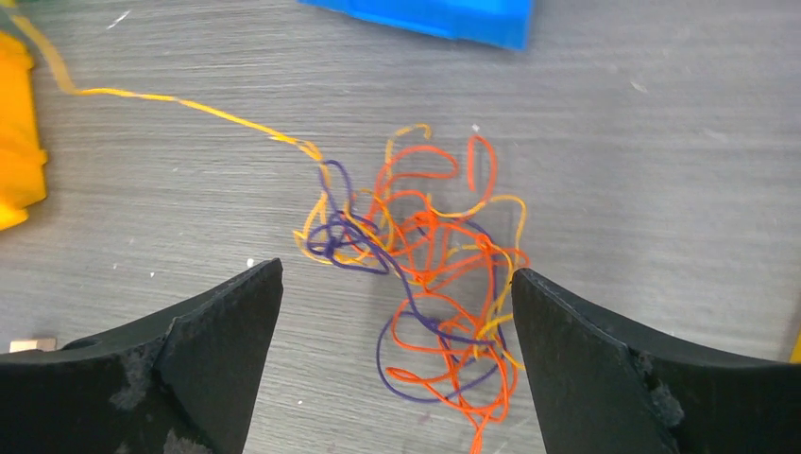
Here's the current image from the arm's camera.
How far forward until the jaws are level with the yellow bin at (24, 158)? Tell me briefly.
0.158 m along the approach axis.
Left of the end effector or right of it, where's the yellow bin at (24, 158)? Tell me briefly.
My answer: left.
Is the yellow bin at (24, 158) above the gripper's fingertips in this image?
Yes.
